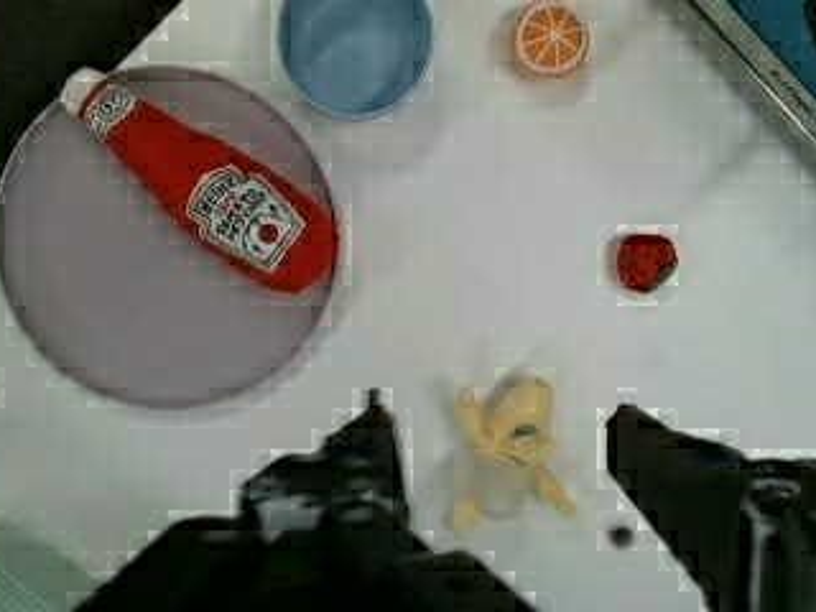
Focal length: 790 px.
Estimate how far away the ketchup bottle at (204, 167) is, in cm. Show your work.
Real size ≈ 6.3 cm
Endpoints: (172, 213), (224, 140)
Size in the image = √((224 - 172)² + (213 - 140)²) = 90 px
Distance from the camera = focal length × real size / size in the image = 790 × 6.3 / 90 = 55.3 cm
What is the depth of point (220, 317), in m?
0.594
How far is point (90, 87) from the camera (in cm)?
57.3
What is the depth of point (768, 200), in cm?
60.3
